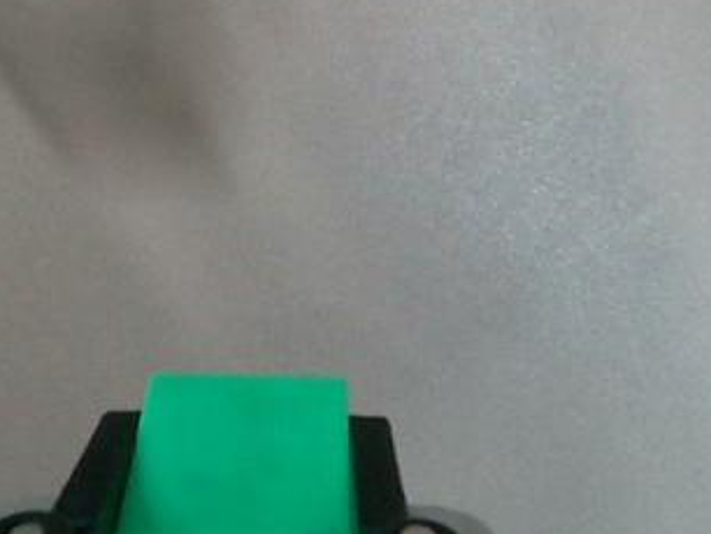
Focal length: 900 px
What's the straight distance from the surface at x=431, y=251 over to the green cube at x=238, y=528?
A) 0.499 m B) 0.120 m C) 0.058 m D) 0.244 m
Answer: B
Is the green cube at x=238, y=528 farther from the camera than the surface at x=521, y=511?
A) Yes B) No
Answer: B
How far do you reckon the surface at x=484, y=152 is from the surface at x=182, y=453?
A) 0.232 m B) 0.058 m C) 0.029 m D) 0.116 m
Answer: D
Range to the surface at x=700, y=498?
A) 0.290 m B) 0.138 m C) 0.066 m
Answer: A
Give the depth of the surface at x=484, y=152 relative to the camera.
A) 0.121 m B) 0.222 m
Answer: B
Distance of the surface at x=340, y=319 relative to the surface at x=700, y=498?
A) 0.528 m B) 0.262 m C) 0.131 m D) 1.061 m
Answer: C
